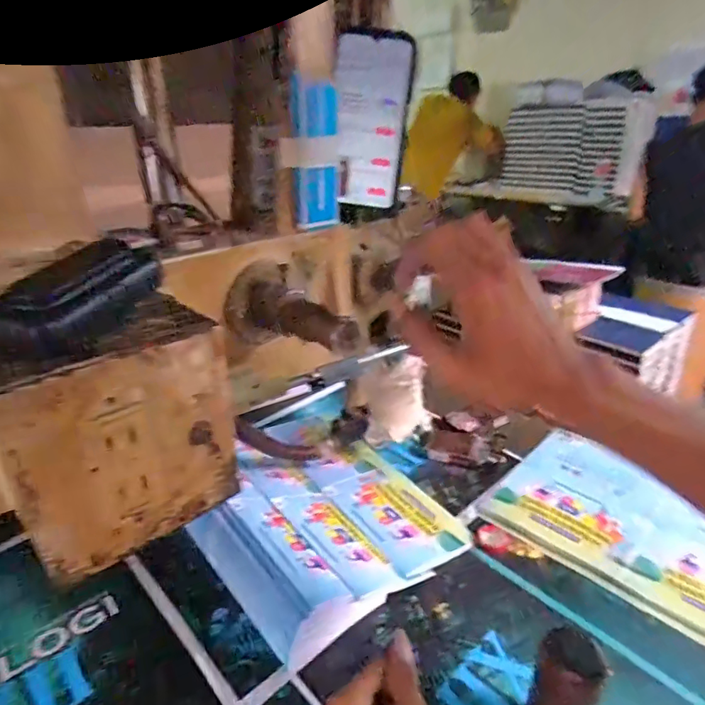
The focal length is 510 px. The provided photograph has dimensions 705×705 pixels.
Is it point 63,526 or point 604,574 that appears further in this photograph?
point 604,574

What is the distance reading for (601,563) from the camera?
515 millimetres

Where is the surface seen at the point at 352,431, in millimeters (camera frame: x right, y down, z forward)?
(0, 100, 639)

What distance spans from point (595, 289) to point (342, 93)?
4.810ft

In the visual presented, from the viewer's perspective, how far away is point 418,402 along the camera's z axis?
25.69 inches

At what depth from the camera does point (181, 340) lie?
0.956 feet

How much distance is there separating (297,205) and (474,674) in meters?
0.422

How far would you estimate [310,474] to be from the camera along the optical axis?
617 millimetres

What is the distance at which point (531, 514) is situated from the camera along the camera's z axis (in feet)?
1.863

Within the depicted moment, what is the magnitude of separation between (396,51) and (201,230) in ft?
0.829

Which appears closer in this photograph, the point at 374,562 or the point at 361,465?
the point at 374,562

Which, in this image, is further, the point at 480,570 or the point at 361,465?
the point at 361,465

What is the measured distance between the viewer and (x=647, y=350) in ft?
5.291

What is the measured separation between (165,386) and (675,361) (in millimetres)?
1796

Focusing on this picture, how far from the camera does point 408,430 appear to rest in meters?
0.648

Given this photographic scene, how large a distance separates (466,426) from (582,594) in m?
0.262

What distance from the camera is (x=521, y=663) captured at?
1.399 feet

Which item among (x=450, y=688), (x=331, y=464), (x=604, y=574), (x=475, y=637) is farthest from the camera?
(x=331, y=464)

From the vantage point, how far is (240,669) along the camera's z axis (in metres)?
0.427

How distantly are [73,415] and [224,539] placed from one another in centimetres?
28.0

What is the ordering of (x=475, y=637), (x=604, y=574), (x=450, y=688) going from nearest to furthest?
(x=450, y=688), (x=475, y=637), (x=604, y=574)

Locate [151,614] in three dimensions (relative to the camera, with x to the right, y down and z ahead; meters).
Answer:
(-0.181, 0.237, 0.458)

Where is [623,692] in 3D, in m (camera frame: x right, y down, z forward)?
(0.219, 0.275, 0.410)
